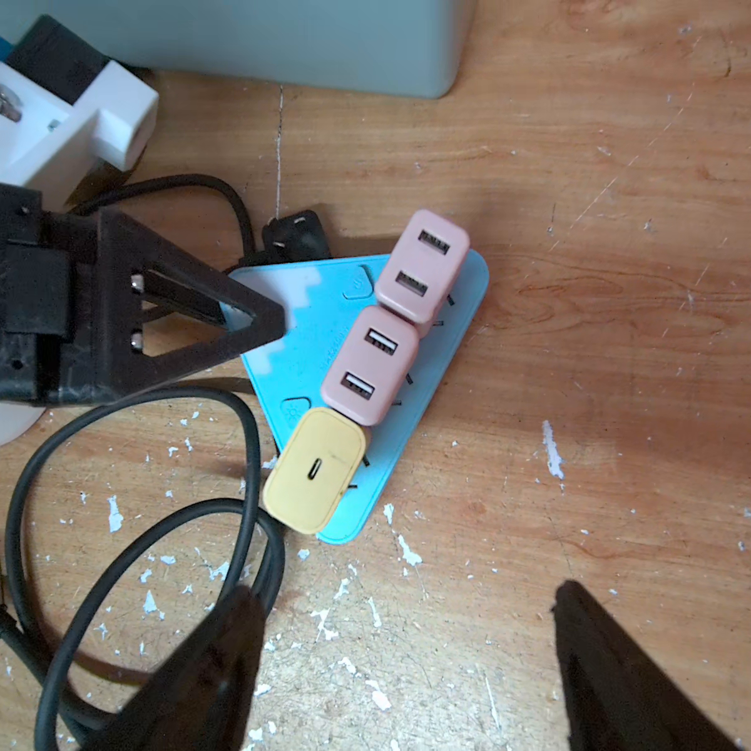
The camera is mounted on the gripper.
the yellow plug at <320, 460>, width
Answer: 0.028 m
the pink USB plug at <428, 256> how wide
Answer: 0.026 m
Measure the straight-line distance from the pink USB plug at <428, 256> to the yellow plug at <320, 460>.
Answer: 0.084 m
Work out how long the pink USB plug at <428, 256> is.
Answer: 0.040 m
